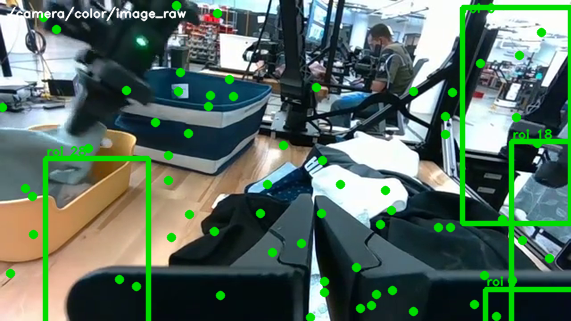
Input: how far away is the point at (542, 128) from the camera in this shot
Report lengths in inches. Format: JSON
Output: {"result_in": 27.9}
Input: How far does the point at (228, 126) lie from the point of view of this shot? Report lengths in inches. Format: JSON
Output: {"result_in": 19.3}
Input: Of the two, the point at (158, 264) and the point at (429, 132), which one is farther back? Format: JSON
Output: {"result": "point at (429, 132)"}
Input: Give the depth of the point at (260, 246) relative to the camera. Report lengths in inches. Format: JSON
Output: {"result_in": 2.6}
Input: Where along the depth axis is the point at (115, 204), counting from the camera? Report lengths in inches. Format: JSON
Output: {"result_in": 16.2}
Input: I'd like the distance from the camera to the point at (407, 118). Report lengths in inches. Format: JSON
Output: {"result_in": 30.5}
